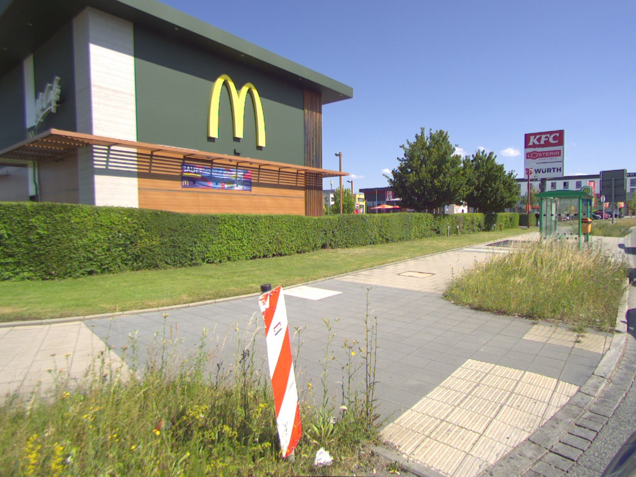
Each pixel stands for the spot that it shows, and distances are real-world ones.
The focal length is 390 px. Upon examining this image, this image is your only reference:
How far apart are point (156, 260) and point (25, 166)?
14.4 m

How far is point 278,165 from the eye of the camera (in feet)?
69.3

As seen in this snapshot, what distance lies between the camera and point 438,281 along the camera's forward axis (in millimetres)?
9057

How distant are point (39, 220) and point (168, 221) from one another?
278 cm

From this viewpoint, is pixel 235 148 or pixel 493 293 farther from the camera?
pixel 235 148

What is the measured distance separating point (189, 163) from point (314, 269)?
9722 millimetres

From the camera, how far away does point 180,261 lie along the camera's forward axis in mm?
11217

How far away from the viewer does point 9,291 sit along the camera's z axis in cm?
782

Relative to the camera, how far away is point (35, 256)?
9.12 m

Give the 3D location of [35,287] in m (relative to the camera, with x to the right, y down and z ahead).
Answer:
(-5.75, 0.96, 8.30)

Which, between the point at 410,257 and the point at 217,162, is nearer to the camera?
the point at 410,257

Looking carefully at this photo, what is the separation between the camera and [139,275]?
31.5 feet

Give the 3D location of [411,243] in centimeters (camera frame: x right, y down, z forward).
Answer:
(444, 24, 1848)

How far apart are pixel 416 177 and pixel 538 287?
17178 millimetres

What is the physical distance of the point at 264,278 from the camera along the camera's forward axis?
924 centimetres

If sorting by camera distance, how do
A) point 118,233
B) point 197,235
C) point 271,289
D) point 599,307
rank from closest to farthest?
point 599,307
point 271,289
point 118,233
point 197,235

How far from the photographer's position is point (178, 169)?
1731 cm

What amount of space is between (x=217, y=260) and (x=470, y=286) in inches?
293

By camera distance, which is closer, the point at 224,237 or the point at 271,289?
the point at 271,289

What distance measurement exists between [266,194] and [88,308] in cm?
1535

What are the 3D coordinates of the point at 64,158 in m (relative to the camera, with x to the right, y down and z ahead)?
(-10.37, -3.18, 16.57)

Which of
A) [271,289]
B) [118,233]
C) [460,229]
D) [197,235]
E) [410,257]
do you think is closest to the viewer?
[271,289]

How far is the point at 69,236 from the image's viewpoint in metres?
9.31
